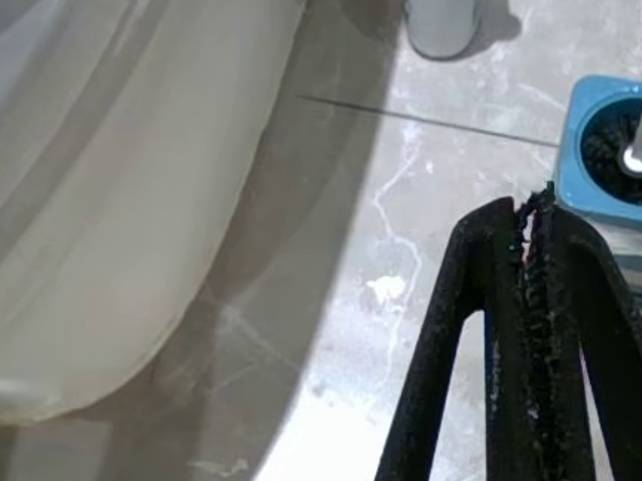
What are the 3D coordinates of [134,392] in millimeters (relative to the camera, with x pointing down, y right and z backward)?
(116, -139, -731)

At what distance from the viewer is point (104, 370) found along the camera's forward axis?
69.0cm

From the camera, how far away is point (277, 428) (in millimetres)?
708

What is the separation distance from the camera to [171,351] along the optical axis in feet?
2.425

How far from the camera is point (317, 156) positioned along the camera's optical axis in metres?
0.791

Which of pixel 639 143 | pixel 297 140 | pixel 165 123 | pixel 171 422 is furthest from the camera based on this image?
pixel 297 140

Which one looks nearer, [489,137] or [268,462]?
[268,462]

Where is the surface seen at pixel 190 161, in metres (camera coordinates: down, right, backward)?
(-0.056, -0.092, -0.699)

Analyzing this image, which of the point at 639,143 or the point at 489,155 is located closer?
the point at 639,143

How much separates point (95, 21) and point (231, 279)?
36.5 centimetres

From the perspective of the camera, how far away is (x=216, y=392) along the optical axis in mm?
723

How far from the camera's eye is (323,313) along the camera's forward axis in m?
0.738

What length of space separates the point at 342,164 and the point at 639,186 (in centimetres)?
27.4

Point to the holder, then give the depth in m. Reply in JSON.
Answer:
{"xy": [639, 159], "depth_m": 0.584}

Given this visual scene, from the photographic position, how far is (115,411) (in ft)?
2.383

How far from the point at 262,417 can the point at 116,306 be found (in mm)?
142

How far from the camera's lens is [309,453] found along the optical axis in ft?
2.289

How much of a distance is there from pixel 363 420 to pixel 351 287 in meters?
0.107
